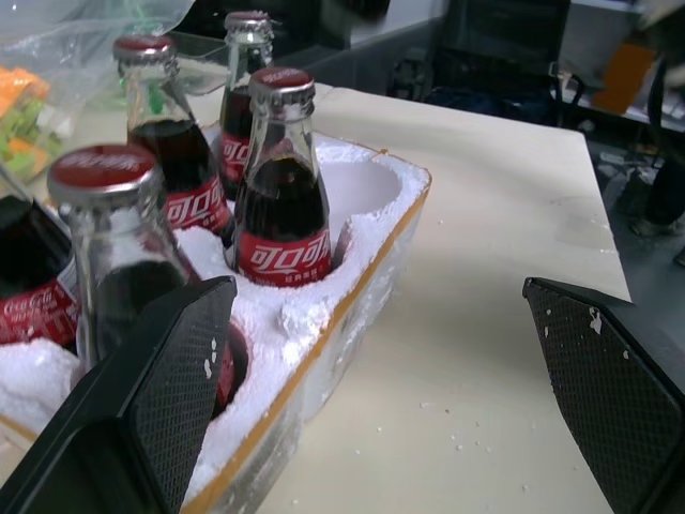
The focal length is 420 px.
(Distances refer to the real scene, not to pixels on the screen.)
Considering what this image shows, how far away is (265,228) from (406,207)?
97 millimetres

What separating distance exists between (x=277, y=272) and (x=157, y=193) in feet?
0.31

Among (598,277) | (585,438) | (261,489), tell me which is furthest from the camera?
(598,277)

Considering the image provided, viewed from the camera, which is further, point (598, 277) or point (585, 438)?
point (598, 277)

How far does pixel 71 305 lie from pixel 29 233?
34mm

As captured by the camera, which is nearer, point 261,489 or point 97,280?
point 97,280

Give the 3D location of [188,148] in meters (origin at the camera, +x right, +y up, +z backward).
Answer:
(-0.081, 0.059, -0.224)

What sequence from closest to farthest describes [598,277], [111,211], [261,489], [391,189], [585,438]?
[585,438], [111,211], [261,489], [391,189], [598,277]

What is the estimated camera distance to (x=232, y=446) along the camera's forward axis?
0.460 feet

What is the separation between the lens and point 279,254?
202 millimetres

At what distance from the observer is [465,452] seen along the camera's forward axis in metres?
0.24

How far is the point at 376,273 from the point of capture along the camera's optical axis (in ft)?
0.78

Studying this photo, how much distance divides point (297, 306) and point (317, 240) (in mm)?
41

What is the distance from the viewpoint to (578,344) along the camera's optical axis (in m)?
0.08

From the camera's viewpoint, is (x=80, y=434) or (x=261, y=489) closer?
(x=80, y=434)

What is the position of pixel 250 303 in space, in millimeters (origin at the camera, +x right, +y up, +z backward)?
(-41, -20, -191)

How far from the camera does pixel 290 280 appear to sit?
21.0 centimetres

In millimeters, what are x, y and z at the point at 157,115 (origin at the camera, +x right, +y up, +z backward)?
(-92, 72, -210)

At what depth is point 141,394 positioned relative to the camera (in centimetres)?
5.8

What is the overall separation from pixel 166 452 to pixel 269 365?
0.338 ft

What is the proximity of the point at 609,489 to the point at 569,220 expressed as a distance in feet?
1.41

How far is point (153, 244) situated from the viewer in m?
0.13

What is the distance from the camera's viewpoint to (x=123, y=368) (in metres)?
0.06
